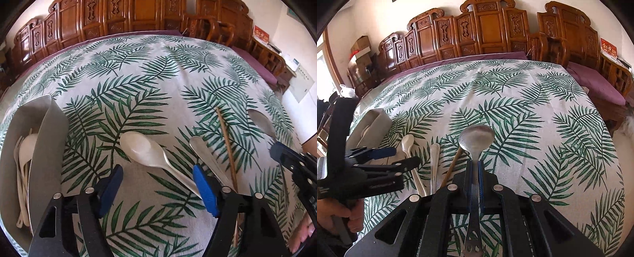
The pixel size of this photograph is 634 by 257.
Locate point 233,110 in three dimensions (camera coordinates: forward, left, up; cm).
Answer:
(17.9, -13.0, 4.2)

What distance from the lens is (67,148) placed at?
0.423 ft

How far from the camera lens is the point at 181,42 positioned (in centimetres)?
33.1

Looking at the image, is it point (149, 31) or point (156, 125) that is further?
point (149, 31)

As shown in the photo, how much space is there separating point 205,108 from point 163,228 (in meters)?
0.170

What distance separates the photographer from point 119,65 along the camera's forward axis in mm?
224

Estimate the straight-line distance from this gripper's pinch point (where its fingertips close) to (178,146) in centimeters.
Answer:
3.4

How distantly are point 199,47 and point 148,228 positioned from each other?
18.64 inches

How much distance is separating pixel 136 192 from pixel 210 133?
117mm

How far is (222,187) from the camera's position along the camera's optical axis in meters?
0.074

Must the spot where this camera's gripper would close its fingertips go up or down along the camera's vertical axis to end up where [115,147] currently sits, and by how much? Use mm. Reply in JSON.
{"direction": "up", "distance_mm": 20}

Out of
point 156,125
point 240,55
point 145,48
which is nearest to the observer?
point 156,125

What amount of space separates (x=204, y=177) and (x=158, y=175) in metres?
0.052

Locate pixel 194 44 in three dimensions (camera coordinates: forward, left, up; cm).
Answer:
(33.1, -12.9, 31.9)

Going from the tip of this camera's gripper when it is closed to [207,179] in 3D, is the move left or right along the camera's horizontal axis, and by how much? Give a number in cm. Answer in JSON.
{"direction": "right", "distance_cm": 3.9}

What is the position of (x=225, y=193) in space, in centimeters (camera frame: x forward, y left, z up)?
(6.7, -4.6, -4.0)

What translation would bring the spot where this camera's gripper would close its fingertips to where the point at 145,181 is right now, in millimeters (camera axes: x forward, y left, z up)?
(-11, 13, -14)

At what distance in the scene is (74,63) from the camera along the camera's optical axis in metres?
0.243

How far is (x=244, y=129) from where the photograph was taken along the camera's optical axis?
16.1cm

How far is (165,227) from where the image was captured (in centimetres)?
9.6

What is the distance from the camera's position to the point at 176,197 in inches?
4.44

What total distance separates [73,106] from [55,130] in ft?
0.238

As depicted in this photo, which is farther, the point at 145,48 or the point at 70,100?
the point at 145,48

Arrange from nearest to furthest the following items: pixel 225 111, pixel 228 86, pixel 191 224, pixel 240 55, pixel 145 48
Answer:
1. pixel 191 224
2. pixel 225 111
3. pixel 228 86
4. pixel 145 48
5. pixel 240 55

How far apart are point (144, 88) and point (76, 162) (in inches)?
5.82

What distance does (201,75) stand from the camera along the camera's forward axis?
22.0 centimetres

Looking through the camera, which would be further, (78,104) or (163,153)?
(78,104)
